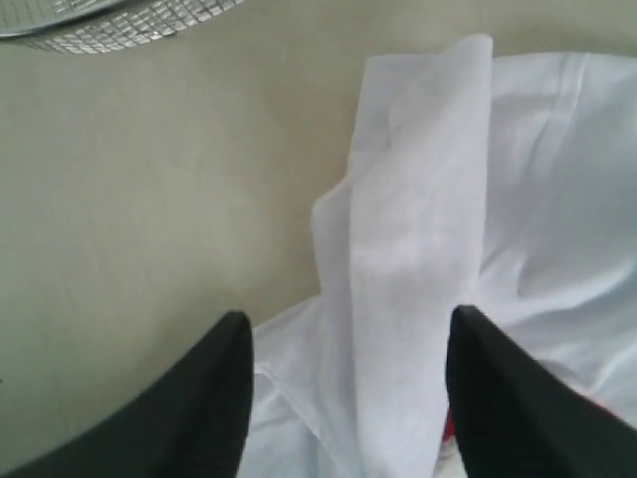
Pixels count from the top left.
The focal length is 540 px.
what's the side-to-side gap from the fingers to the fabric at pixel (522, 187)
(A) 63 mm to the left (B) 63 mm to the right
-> B
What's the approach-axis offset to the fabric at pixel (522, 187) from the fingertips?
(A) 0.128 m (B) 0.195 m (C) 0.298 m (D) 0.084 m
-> D
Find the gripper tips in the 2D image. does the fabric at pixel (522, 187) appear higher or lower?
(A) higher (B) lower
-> A
